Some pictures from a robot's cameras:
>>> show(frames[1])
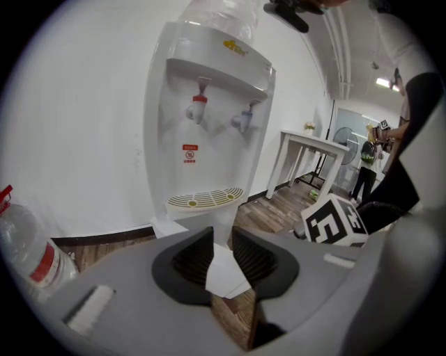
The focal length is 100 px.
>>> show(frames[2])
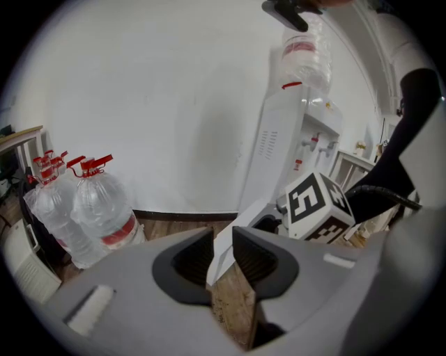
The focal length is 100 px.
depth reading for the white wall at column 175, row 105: 403 millimeters
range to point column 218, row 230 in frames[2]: 665 millimeters
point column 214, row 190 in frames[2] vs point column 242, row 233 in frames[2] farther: point column 214, row 190 in frames[2]
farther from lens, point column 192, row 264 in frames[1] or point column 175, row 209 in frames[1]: point column 175, row 209 in frames[1]
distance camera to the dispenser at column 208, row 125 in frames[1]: 221 millimeters
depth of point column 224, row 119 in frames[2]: 475 millimeters
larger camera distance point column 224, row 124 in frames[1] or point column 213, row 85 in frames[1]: point column 224, row 124 in frames[1]
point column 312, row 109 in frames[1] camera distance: 1174 millimeters
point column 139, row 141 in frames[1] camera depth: 336 millimeters
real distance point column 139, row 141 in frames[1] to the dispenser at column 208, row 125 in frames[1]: 318 millimeters
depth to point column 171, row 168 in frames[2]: 525 millimeters
